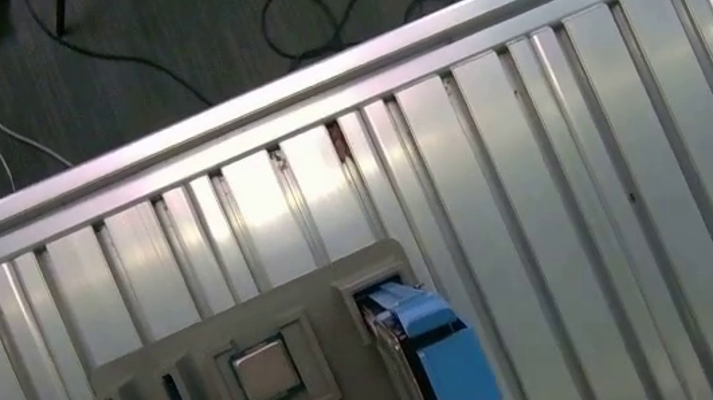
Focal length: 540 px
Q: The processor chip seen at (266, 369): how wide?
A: around 33 millimeters
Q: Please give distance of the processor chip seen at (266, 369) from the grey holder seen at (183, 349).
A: around 53 millimeters
